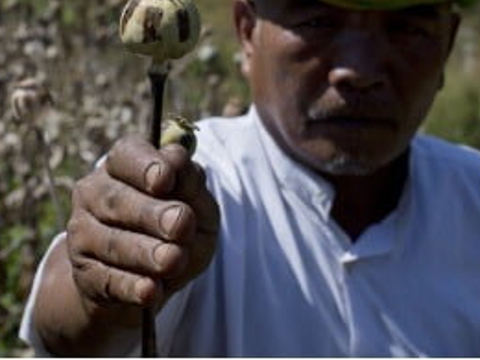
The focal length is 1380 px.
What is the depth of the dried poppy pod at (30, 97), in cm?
166.7
